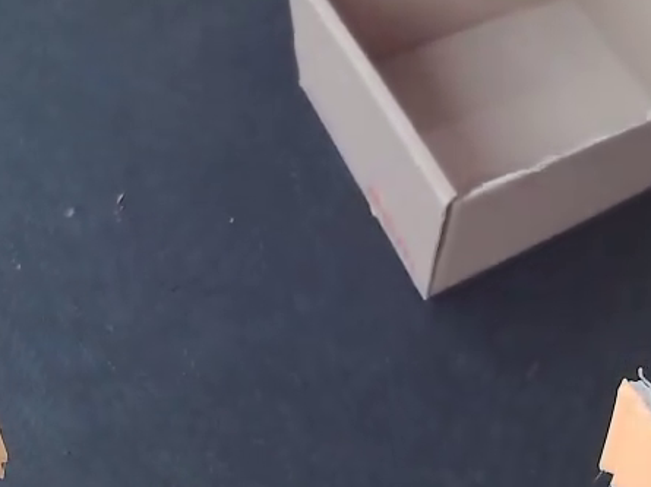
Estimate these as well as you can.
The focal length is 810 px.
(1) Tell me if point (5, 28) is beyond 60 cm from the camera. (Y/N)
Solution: N
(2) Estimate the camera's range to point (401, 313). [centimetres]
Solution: 34.7 cm
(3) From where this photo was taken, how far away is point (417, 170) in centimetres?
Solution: 28.0 cm
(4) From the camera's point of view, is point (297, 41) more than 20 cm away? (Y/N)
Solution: Y
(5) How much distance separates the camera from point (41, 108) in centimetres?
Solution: 39.6 cm
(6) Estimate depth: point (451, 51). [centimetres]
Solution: 40.1 cm
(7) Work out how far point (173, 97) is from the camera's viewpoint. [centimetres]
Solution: 39.5 cm
